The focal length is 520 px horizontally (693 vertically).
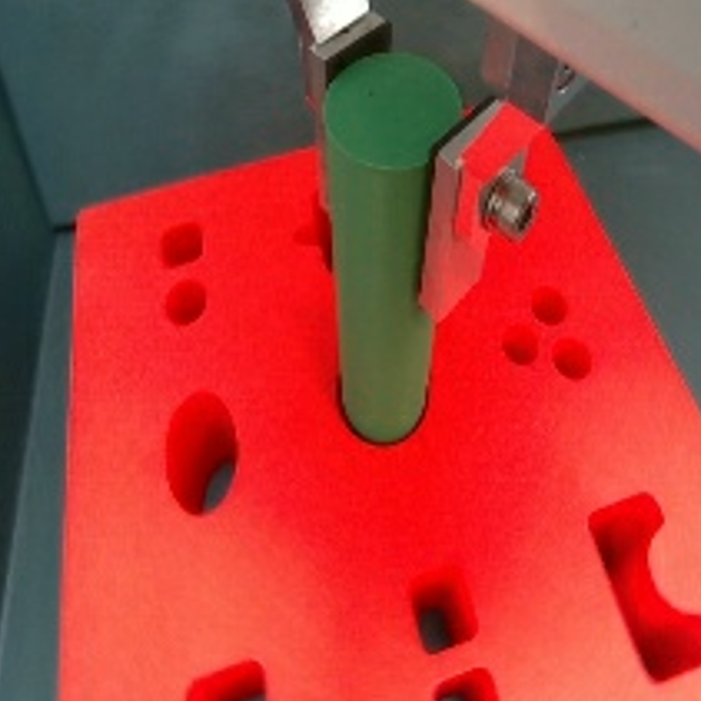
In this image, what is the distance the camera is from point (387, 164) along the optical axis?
0.367 ft

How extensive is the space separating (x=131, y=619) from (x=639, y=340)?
19.9 centimetres

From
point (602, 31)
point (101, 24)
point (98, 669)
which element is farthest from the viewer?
point (101, 24)

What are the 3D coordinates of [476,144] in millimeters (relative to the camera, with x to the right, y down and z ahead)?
(27, -33, 108)

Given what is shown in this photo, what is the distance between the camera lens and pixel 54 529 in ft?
0.76

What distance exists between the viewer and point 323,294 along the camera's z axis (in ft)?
0.71

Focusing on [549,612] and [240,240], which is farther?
[240,240]

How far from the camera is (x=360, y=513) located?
6.99 inches

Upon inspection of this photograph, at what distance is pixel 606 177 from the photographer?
1.020 ft

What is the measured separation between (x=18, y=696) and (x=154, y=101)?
226mm

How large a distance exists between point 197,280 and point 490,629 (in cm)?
15.3

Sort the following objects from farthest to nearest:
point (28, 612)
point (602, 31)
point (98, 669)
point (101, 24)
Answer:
point (101, 24) → point (28, 612) → point (98, 669) → point (602, 31)

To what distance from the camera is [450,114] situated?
0.12 m

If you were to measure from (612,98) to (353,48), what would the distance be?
256 mm

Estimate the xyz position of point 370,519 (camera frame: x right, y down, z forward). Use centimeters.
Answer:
(0.7, 4.3, 17.7)

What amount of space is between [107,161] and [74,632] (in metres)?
0.21

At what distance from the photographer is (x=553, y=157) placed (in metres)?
0.25

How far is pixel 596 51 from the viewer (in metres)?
0.07

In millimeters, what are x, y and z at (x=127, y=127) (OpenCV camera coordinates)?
(-127, -95, 296)

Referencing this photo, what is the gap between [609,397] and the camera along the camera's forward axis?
0.19m

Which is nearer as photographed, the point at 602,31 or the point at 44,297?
the point at 602,31

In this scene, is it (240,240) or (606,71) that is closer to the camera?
(606,71)

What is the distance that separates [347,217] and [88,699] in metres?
0.13
